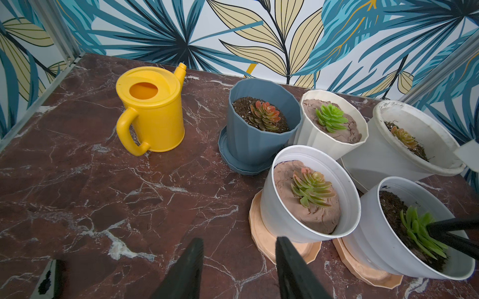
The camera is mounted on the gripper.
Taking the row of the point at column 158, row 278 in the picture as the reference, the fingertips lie above it.
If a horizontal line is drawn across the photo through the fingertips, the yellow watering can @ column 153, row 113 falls above it.
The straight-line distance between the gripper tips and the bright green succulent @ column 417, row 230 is 0.30 m.
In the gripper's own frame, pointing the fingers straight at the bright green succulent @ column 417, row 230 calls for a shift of 0.26 m right and 0.12 m down.
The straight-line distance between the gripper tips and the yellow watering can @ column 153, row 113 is 0.24 m.
